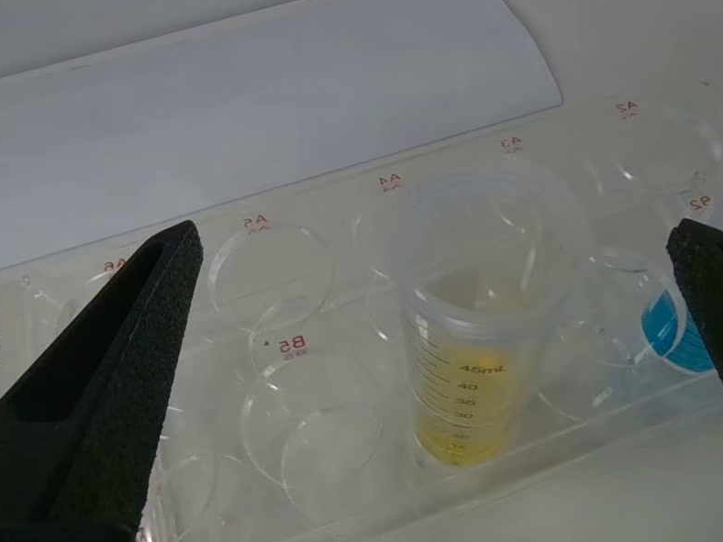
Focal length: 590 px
Operator: Camera distance of the blue-liquid tube @ [669, 331]? Measure in centimeters. Reply in plain English.
Robot: 15.7 cm.
Operator: In terms of distance to the camera, which is greater: the surface at [205, 280] or the surface at [604, 530]? Reply in plain English.
Robot: The surface at [205, 280].
Operator: What's the camera's distance to the surface at [600, 329]? Measure in centimeters. Reply in plain English.
Robot: Looks like 20.4 cm.
Operator: What's the camera depth reading for the surface at [294, 307]? Measure in centimeters. Reply in plain English.
Robot: Somewhere near 22.0 cm.
Operator: What distance separates the surface at [72, 184] from the camera? Measure in centimeters. Reply in plain English.
Robot: Maybe 25.5 cm.
Operator: Please tell me whether the surface at [711, 89] or the surface at [410, 420] is farther from the camera. Reply in plain English.
Robot: The surface at [711, 89] sits farther back.
Operator: Roughly how far is the surface at [604, 530] from the blue-liquid tube @ [669, 331] in the actual scene? Measure in centimeters. Reply in plain English.
Robot: ~6.8 cm
